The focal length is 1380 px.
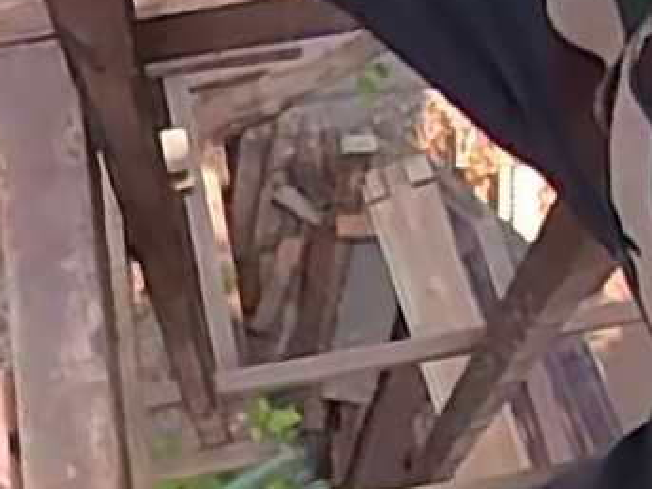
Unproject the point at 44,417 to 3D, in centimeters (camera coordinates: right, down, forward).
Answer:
(-15.5, 9.5, 75.0)

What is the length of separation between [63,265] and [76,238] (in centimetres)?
1.7

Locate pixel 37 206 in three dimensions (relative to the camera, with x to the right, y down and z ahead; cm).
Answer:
(-16.6, -2.2, 78.8)

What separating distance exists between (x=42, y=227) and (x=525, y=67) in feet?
1.018

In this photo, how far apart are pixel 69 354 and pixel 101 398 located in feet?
0.101

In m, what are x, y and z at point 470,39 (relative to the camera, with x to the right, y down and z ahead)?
(0.063, -0.089, 0.610)

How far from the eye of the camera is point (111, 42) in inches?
28.40

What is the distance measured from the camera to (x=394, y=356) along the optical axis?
1798mm

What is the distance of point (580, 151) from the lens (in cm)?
62.1

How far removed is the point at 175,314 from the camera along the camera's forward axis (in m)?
1.163

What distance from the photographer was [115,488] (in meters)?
0.738

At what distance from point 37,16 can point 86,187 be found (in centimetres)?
11.1

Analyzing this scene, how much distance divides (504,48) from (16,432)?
1.146 ft

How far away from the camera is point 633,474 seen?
45.3 cm

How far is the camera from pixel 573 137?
619 mm

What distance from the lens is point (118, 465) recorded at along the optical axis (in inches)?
29.22

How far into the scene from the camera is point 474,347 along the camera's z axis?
1.769 metres
